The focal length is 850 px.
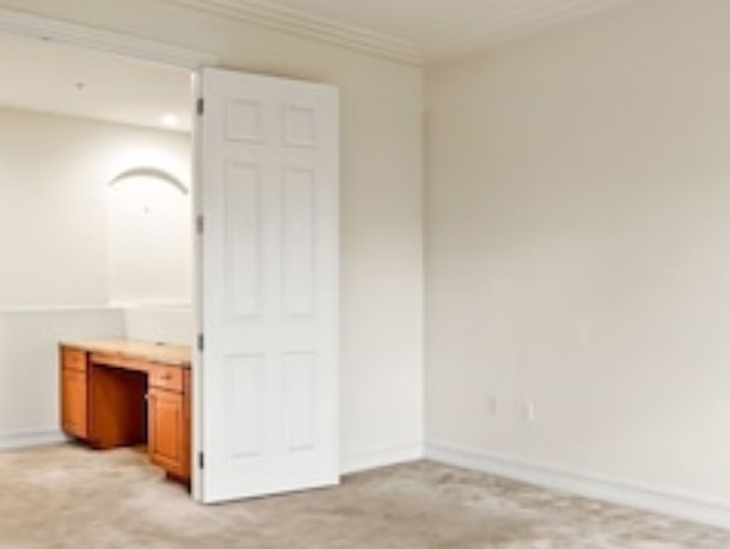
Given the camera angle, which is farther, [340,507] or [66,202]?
[66,202]

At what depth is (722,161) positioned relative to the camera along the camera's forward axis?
4.01 meters

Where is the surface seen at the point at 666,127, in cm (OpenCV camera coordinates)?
(160, -77, 430)

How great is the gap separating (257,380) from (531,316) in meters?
1.65

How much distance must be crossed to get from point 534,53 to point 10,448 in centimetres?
484

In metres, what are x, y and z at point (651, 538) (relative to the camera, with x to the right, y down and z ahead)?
(1.37, 1.26, 3.87)

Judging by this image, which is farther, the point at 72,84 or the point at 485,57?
the point at 72,84

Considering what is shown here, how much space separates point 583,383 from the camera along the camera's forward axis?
15.7 feet

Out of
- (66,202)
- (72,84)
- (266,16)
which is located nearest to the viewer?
(266,16)

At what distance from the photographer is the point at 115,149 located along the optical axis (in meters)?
8.14

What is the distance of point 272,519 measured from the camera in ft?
14.8

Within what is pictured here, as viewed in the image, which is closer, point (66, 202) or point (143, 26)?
point (143, 26)

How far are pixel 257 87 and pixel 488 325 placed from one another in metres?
1.99

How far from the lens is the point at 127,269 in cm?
826

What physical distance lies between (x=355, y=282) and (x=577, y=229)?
1.54 metres

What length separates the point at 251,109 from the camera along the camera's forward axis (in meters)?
5.06

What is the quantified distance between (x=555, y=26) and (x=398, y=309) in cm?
211

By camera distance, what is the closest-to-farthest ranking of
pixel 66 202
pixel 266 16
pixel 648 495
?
pixel 648 495, pixel 266 16, pixel 66 202

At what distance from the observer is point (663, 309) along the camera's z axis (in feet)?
14.1

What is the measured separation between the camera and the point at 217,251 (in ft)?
16.1

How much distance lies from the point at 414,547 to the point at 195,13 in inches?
122

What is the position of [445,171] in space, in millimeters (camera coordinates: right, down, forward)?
(576, -694, 5765)

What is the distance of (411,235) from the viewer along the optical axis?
590cm
